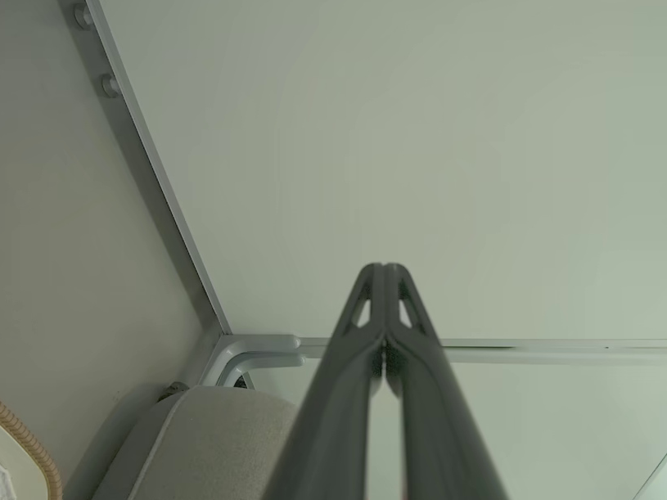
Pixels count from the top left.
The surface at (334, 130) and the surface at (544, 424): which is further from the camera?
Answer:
the surface at (544, 424)
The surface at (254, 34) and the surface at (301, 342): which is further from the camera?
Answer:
the surface at (301, 342)
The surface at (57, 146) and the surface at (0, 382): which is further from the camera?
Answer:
the surface at (57, 146)
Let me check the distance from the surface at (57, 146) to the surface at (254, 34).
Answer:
29.0 cm
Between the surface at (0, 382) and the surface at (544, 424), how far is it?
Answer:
102.4 cm
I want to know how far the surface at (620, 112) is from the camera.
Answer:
49.4 cm
